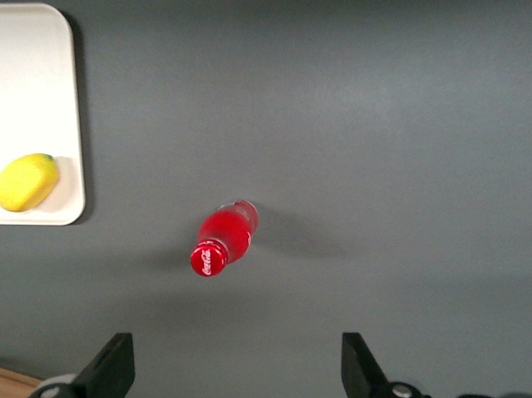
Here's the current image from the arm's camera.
In the displayed image, does the bottle lie down or up relative to the fruit at [29, 176]?
Answer:
down
Locate the fruit at [29, 176] first; is the bottle on its left or right side in the image?
Answer:
right
